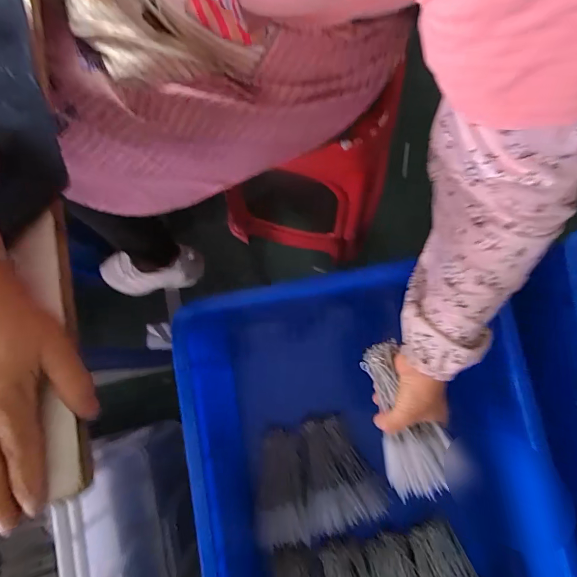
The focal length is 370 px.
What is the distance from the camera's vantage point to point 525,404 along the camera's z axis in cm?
42.0

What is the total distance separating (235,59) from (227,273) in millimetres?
624

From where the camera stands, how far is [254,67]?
35.8cm

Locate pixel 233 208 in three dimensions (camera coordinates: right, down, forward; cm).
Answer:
(-14.0, -20.4, 92.8)

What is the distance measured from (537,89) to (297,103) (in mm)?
237

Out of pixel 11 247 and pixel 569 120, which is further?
pixel 11 247

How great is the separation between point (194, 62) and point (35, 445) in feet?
1.164

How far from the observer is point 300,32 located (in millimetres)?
320

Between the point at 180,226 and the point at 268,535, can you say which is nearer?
the point at 268,535

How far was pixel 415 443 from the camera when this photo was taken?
16.19 inches

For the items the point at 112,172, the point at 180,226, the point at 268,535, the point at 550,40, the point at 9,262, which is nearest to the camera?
the point at 550,40

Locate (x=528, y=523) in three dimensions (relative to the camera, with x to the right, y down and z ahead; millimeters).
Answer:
(293, 287, 447)

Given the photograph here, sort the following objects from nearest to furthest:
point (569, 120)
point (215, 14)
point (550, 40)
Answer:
point (550, 40)
point (569, 120)
point (215, 14)

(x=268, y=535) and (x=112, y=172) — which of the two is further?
(x=268, y=535)

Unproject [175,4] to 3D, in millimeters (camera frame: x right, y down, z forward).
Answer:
(-103, -259, 334)

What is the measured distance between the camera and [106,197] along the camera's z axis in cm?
51.0

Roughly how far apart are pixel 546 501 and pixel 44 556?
2.225 ft

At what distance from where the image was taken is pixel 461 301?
0.340m

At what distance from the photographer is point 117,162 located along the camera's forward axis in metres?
0.436

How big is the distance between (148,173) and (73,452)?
1.099 feet

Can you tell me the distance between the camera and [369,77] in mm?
379

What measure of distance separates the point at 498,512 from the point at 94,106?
2.485 ft

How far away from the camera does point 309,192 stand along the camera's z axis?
0.884 m
